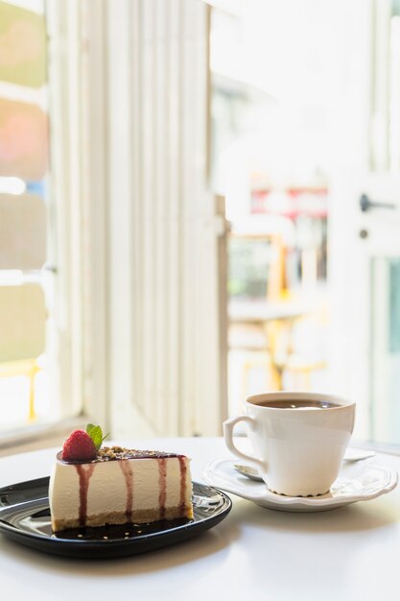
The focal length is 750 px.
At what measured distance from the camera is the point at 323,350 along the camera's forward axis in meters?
5.47

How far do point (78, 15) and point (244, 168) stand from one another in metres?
4.69

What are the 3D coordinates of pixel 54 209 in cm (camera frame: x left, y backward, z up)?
(44, -225, 27)

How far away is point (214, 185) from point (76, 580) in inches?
82.9

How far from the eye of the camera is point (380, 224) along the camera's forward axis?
251cm

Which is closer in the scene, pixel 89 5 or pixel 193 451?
pixel 193 451

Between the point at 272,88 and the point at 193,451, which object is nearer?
the point at 193,451

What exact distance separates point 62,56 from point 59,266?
0.62 meters

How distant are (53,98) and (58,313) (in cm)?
63

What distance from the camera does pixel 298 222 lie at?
8312mm

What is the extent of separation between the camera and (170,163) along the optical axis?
7.75 ft

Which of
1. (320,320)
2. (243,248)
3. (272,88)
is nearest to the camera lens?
(272,88)

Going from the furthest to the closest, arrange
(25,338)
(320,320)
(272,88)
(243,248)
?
(243,248)
(320,320)
(272,88)
(25,338)

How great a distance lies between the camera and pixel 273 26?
125 inches

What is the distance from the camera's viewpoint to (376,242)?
2533 mm

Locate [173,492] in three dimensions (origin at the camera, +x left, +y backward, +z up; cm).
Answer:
(2, -66, -17)

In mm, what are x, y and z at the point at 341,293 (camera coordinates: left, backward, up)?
(-498, -2654, 25)

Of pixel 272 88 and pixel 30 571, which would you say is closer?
pixel 30 571

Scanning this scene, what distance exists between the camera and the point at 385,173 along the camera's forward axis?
2516mm

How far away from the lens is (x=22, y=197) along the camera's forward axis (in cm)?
211

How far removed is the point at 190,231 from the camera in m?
2.37

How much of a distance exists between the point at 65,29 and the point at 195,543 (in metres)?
1.93

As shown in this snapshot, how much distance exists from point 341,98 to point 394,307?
0.76m
